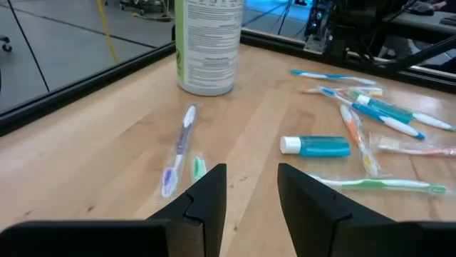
<question>If this photo were rotated 90 degrees clockwise, would the pale toothbrush at (350, 118) be above or below the green accent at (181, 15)?</question>
<answer>below</answer>
<question>If the box drawn around the green-bristled toothbrush at (402, 185) is expanded until it covers the green accent too, which vertical edge of the box stays where it was, the left or right one?</question>
<answer>right</answer>
<question>Which object has less sideways clearance from the picture's left border, the green-bristled toothbrush at (402, 185) or the white cap at (290, 142)?</question>
<answer>the white cap</answer>
<question>Plotting raw top-origin pixel (x, y) centers on a standard y-up chart, which point sits nearer the chart's bottom, the white cap at (290, 142) or the green accent?</question>
<answer>the green accent</answer>
